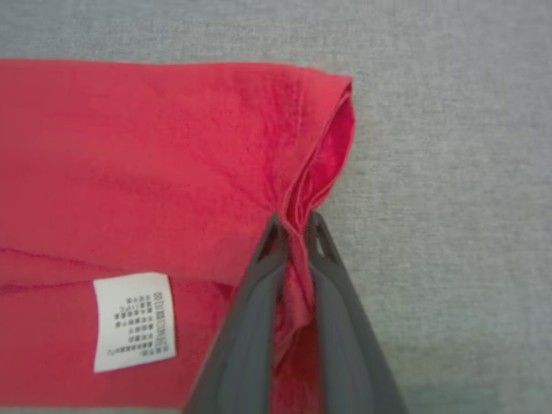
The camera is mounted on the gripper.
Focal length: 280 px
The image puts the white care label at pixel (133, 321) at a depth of 10.7 centimeters.
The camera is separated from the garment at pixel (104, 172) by 11.6 centimeters.
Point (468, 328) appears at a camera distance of 10.0 centimeters.
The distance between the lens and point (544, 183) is 10.8 centimeters.
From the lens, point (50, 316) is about 11.0 centimeters away.
